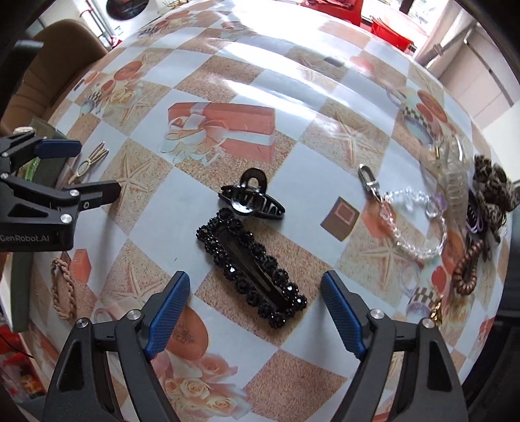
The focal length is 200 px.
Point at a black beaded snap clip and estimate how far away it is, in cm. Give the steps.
Pixel: (255, 274)
Edges: (233, 283), (267, 254)
Span in pixels = √((267 - 233)² + (283 - 254)²) = 45 px
Real span ≈ 2.7 cm
Distance from the camera = focal length · real span / span in pixels = 200 · 2.7 / 45 = 12.0 cm
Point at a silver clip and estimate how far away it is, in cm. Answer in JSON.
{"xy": [369, 180], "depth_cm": 12.8}
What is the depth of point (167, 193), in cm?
13.3
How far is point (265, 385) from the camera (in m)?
0.107
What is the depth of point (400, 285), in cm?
11.6
